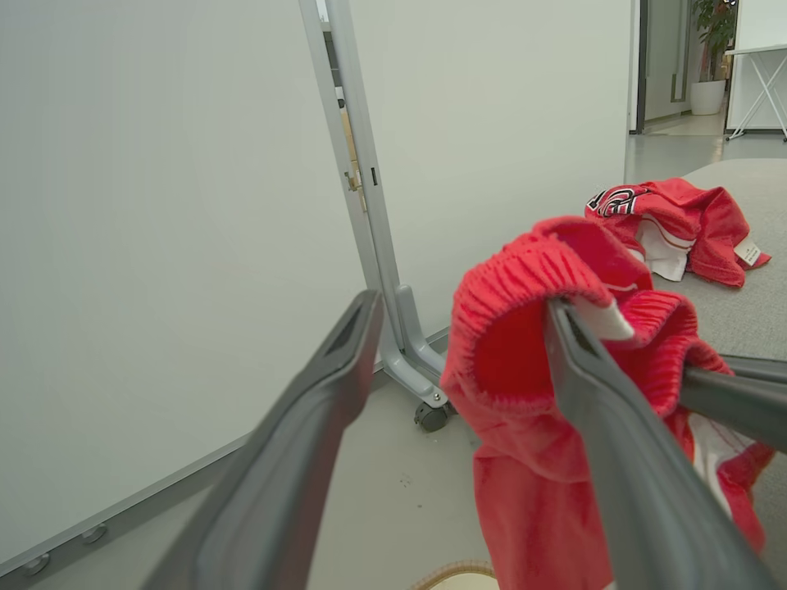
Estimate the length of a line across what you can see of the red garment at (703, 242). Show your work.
Real size ~ 15.9 cm
Opposite edges: (634, 185), (743, 275)
Size in pixels = sqrt((743 - 634)**2 + (275 - 185)**2) = 141 px
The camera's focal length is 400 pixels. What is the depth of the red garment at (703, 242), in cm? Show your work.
Depth = focal length * real size / size in pixels = 400 * 15.9 / 141 = 45.1 cm
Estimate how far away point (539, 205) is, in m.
1.111
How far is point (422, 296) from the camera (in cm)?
93.3
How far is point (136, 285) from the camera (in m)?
0.581
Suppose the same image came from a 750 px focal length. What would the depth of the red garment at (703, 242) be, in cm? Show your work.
Depth = focal length * real size / size in pixels = 750 * 15.9 / 141 = 84.6 cm
